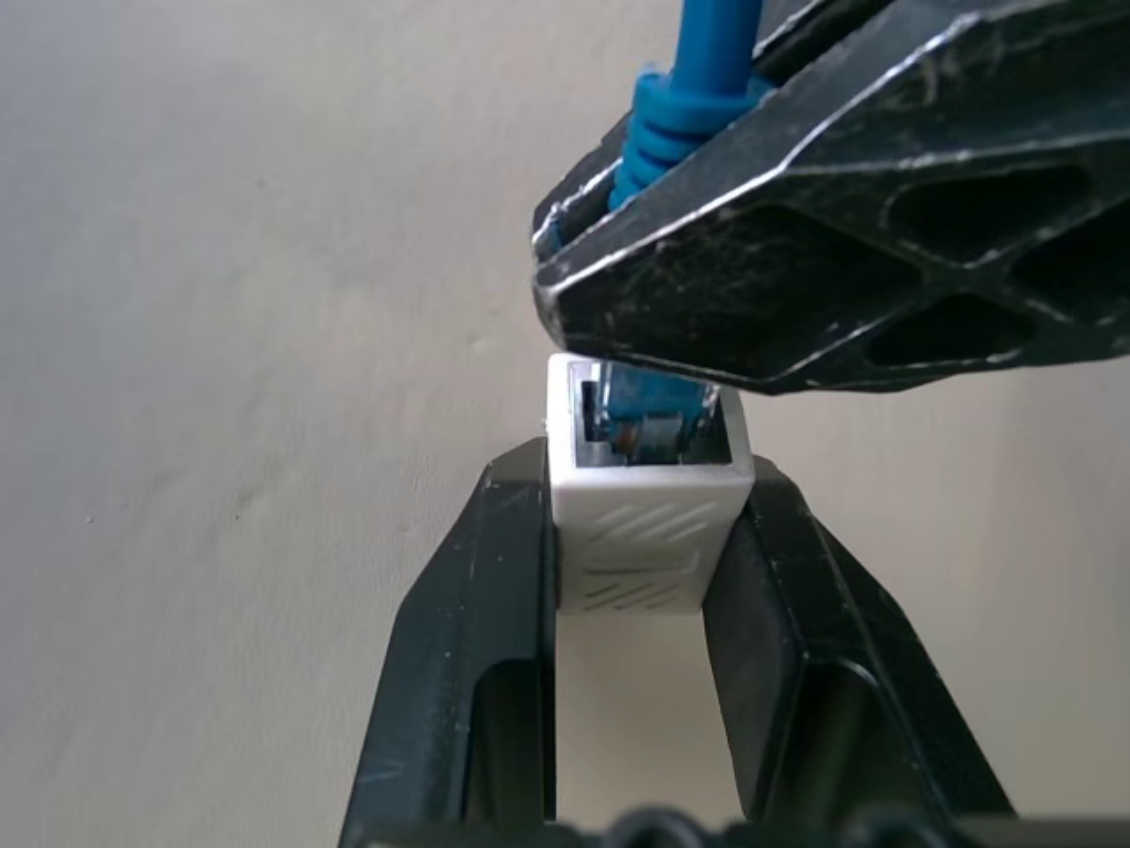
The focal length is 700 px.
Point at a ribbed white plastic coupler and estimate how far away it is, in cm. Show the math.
Position in the image: (643, 522)
Endpoints: (551, 484), (753, 484)
Size in pixels = 753 - 551 = 202 px
Physical size ≈ 2.1 cm
Distance = focal length * physical size / size in pixels = 700 * 2.1 / 202 = 7.3 cm
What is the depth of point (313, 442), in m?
0.100
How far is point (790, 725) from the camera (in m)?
0.062
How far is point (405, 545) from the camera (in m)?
0.100
